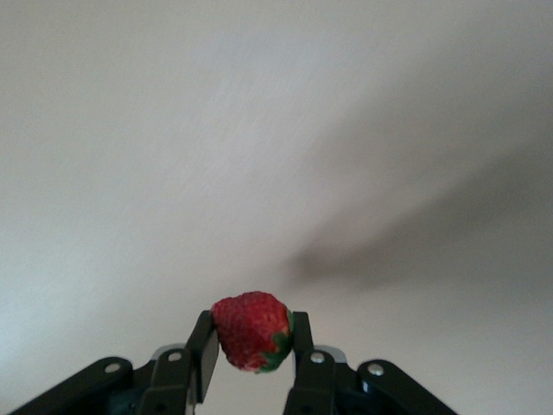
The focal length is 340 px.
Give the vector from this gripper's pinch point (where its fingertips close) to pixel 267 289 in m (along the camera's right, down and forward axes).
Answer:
(0.003, -0.006, 0.058)

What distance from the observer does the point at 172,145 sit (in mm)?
212

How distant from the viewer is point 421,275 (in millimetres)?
197

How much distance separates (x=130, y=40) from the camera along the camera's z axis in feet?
0.659

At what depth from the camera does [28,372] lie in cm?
29.8

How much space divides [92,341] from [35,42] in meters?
0.224

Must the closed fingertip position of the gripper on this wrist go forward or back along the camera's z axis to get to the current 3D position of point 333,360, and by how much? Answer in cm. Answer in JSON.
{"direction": "back", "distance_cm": 4.8}

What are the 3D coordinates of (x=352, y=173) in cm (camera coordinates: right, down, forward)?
(4.2, -2.0, 19.1)

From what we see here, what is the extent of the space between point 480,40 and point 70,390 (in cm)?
22.0

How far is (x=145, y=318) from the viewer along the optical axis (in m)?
0.252

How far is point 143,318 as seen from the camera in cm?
25.3

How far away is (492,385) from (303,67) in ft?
0.724

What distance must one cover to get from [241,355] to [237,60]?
0.509ft

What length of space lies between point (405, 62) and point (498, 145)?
0.211 ft

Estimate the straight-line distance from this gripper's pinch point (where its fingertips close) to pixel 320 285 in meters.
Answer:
0.063

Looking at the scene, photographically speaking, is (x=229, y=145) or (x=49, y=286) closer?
(x=229, y=145)

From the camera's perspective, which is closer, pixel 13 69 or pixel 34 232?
pixel 13 69

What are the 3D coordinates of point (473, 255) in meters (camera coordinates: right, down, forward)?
(0.110, 0.026, 0.187)

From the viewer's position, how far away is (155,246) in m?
0.234

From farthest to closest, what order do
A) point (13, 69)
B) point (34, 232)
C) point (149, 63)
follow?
point (34, 232) → point (13, 69) → point (149, 63)

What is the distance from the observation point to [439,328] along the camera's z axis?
0.663 ft

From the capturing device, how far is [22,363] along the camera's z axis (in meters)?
0.297

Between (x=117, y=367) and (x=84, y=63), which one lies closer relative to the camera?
(x=117, y=367)

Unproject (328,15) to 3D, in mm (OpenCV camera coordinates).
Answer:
(26, -102, 174)

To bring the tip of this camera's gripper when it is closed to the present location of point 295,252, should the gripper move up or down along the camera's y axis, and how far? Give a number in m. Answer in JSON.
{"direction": "up", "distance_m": 0.032}

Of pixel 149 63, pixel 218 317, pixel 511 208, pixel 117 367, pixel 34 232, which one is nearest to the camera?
pixel 117 367

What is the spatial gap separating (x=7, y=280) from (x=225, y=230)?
0.205m
